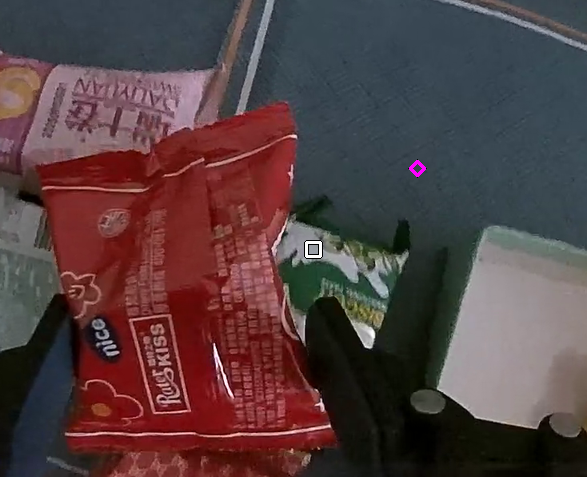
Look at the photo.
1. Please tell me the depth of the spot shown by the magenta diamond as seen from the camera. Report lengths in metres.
0.185 m
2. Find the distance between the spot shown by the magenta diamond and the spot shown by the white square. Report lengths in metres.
0.062 m
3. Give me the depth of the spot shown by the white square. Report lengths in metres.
0.150 m
